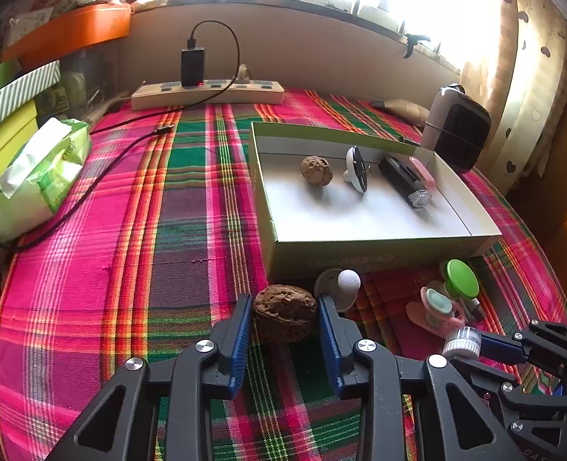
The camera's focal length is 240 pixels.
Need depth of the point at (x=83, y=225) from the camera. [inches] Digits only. 5.4
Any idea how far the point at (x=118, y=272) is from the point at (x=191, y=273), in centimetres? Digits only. 5.0
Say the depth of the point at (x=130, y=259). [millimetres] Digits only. 131
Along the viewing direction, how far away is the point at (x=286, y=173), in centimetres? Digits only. 21.3
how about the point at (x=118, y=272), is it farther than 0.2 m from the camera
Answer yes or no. No.
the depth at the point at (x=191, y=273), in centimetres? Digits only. 13.3
